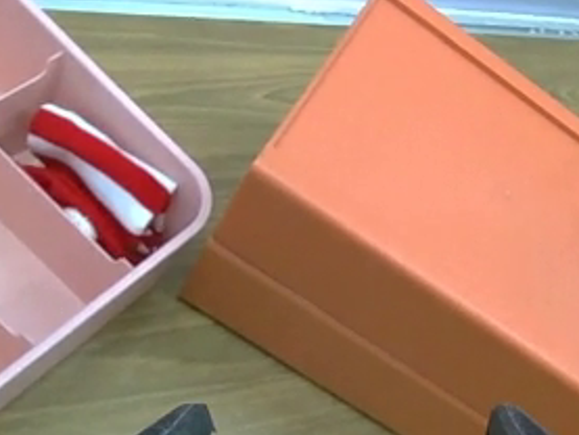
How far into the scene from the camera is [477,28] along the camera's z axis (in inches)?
28.07

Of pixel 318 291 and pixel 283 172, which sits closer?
pixel 283 172

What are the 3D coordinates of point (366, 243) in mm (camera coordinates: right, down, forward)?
(36, 12, 375)

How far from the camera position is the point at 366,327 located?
420 mm

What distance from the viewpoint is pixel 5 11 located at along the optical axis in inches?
18.37

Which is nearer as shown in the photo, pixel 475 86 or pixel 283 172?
pixel 283 172

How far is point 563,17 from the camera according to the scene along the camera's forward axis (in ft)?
2.49

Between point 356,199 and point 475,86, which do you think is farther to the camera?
point 475,86

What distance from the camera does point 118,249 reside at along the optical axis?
0.44 meters

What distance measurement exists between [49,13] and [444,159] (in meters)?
0.29

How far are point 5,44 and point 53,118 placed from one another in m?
0.07

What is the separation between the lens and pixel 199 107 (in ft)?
1.86

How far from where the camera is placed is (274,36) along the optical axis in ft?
2.04

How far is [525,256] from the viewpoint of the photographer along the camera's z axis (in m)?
0.41

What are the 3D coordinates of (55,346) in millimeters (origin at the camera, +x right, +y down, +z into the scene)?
(-104, 58, 374)

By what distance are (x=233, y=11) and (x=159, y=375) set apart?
11.18 inches

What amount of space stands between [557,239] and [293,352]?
0.533ft

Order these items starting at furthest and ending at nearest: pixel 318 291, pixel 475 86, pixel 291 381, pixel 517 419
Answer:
pixel 291 381 > pixel 475 86 > pixel 318 291 > pixel 517 419

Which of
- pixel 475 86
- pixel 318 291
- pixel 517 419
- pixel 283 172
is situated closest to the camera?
pixel 517 419

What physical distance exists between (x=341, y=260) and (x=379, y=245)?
2.2cm

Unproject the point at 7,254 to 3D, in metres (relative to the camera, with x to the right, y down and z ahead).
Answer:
(-0.154, 0.021, 0.469)

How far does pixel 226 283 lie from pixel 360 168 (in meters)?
0.11

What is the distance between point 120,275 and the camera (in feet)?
1.36
